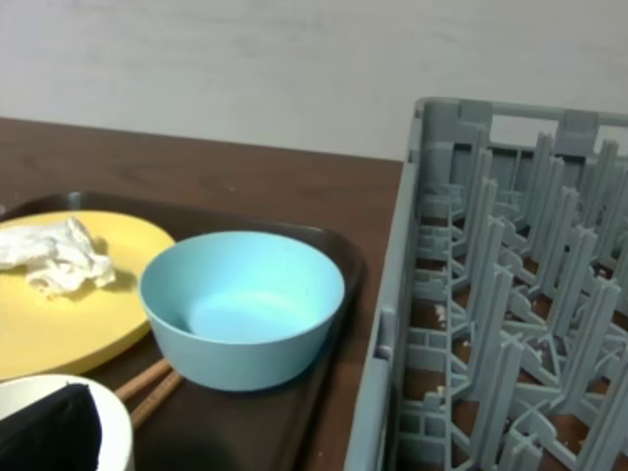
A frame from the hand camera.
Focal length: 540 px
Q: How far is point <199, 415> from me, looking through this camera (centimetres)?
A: 30.1 cm.
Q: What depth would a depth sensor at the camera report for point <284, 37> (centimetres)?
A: 56.5 cm.
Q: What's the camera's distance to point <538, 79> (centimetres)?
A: 53.0 cm.
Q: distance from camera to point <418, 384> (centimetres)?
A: 31.4 cm.
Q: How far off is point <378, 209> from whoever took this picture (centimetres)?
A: 50.8 cm.
